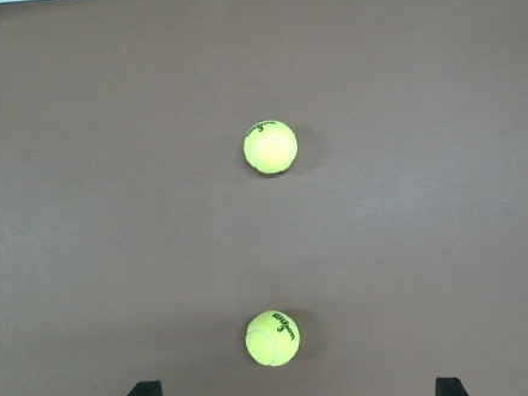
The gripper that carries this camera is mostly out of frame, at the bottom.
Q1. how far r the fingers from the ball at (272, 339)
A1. 0.411 m

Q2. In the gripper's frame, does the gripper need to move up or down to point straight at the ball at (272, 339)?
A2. down

